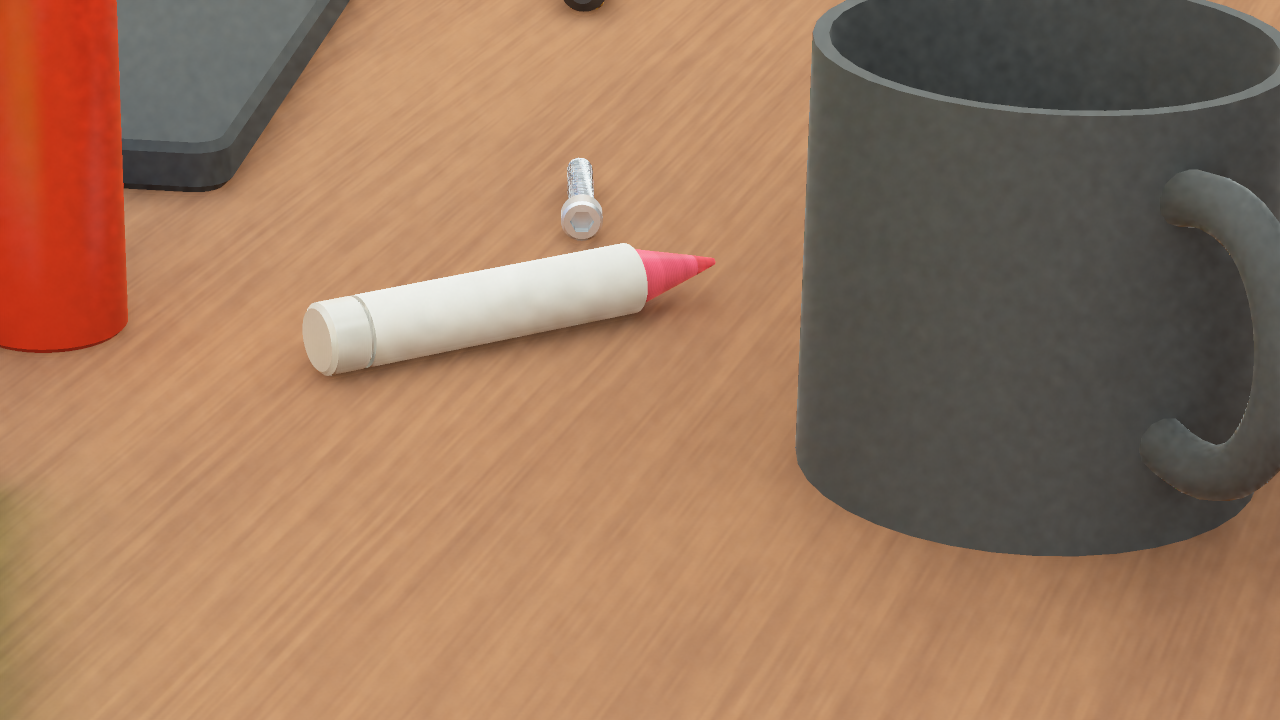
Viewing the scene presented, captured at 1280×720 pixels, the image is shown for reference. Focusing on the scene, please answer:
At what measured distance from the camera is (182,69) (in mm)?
841

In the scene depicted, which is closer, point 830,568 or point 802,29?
point 830,568

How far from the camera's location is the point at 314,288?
738 mm

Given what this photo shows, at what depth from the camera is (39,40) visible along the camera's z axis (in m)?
0.675

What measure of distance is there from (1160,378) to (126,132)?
283 mm

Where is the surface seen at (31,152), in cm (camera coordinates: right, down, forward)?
(-12.0, -4.1, 68.4)

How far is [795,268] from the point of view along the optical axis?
0.756m

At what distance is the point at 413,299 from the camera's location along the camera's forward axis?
69.5 centimetres

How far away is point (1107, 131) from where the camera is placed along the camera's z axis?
592mm

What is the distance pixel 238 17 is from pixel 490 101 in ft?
0.236

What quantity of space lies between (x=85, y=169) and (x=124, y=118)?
117mm

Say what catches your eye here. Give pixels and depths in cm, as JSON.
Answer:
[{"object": "bolt", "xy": [581, 203], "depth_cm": 76.6}, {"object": "marker", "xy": [489, 305], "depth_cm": 70.2}]

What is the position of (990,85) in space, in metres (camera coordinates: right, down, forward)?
(0.068, -0.053, 0.676)

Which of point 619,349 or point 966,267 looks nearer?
point 966,267

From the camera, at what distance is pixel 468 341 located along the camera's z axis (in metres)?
0.703

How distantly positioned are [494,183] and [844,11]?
17.5 centimetres

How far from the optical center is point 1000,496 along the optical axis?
0.618 metres

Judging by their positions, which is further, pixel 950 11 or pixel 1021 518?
pixel 950 11
